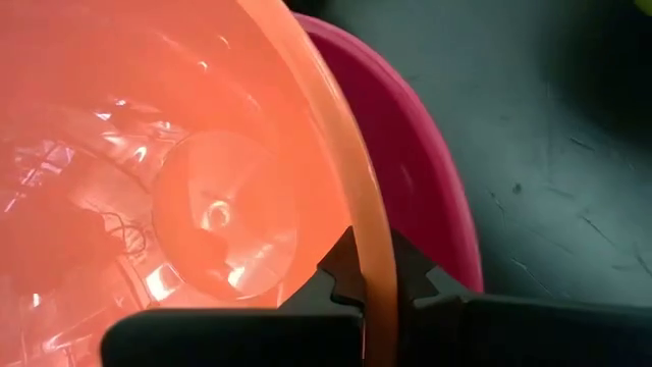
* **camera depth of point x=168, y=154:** 14.8 centimeters
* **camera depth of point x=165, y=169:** 14.9 centimeters
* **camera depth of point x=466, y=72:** 24.3 centimeters
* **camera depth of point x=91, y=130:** 14.7 centimeters
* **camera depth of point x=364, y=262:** 7.3 centimeters
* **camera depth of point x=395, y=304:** 6.8 centimeters
